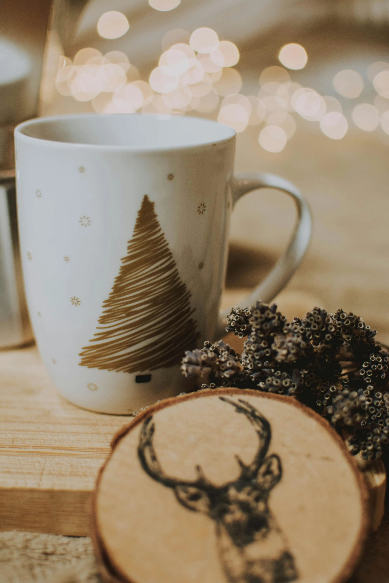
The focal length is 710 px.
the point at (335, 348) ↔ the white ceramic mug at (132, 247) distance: 7.9 centimeters.
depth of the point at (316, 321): 23.7 centimeters.
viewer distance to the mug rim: 23.3 centimeters.
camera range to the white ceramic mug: 24.5 centimeters.
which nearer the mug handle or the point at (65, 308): The point at (65, 308).
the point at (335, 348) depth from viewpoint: 24.7 centimeters.
